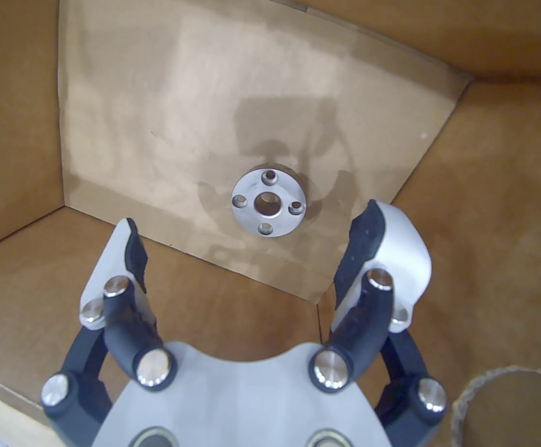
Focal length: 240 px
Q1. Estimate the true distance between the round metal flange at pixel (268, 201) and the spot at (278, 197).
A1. Close to 1.2 cm.

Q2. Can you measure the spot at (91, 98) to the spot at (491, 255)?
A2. The distance is about 27.5 cm.

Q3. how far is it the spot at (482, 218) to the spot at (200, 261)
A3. Around 21.7 cm, point to point.

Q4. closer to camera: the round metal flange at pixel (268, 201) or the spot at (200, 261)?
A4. The round metal flange at pixel (268, 201) is closer to the camera.

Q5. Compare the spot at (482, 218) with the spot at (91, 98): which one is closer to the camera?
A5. The spot at (482, 218) is nearer the lens.

